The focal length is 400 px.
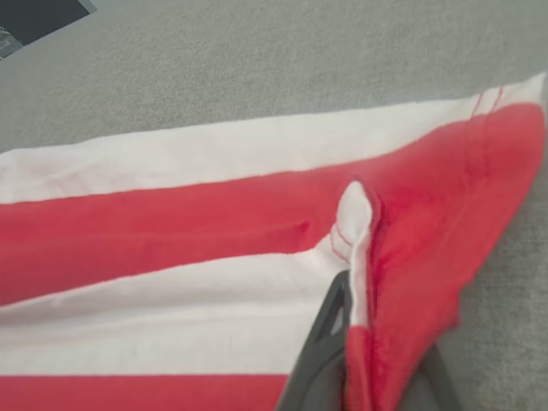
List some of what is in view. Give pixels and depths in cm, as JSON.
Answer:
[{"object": "garment", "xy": [88, 310], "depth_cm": 13.7}]

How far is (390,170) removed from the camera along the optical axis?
0.106m

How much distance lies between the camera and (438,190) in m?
0.096

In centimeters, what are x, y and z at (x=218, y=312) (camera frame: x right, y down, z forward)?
(-1.5, 3.0, 11.3)

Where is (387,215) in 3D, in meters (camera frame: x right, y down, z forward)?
(0.029, 0.002, 0.102)

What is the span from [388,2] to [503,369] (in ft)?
0.481

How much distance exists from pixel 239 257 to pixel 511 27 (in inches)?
4.39

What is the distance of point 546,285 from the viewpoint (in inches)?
2.94

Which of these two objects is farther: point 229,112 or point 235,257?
point 229,112

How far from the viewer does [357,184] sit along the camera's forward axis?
0.356 ft

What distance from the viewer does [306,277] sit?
102 mm

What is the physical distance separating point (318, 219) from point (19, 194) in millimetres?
148

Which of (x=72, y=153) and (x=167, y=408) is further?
(x=72, y=153)

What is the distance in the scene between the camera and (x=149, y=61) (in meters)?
0.246

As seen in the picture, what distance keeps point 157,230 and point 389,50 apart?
101 millimetres

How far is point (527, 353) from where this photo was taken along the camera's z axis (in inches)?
2.77

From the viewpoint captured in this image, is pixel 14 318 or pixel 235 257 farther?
pixel 14 318

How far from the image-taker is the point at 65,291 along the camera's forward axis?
0.466 feet
